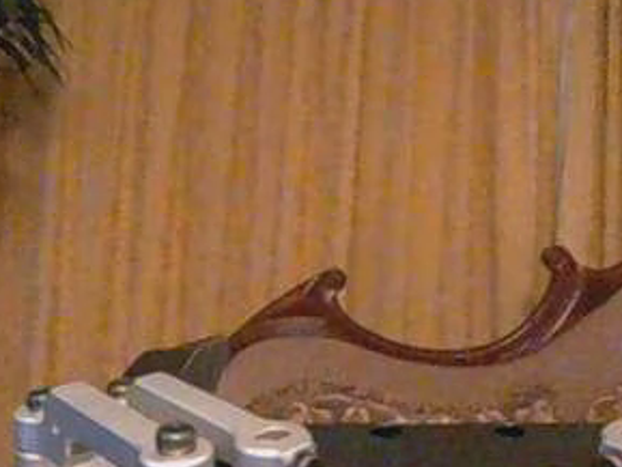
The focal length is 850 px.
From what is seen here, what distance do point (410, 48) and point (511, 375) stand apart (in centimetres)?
106.8

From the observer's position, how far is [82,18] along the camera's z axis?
2.551 metres

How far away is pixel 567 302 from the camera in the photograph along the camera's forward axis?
2.087 metres

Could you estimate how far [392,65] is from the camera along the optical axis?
8.402ft

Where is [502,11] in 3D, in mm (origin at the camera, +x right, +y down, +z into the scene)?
(597, -692, 2551)

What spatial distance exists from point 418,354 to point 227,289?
2.472 feet

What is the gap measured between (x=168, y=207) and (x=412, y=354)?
925mm

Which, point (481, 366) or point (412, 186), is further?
point (412, 186)

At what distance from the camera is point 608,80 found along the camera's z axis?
8.395ft

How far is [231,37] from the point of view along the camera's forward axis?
2.554 meters

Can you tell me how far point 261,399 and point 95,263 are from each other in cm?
97.1

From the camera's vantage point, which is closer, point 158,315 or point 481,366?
point 481,366

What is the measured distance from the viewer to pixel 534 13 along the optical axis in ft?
8.374

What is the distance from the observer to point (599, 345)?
203.4cm

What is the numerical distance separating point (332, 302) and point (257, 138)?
709 millimetres

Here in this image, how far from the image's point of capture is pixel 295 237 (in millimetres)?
2590

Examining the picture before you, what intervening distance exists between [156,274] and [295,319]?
2.253 feet

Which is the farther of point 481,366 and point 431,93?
point 431,93

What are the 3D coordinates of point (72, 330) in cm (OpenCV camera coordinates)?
(-69.8, 27.9, 260.0)

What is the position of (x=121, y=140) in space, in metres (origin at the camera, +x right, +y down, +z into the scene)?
(-0.561, -0.281, 2.569)

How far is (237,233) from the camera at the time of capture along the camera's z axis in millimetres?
2590
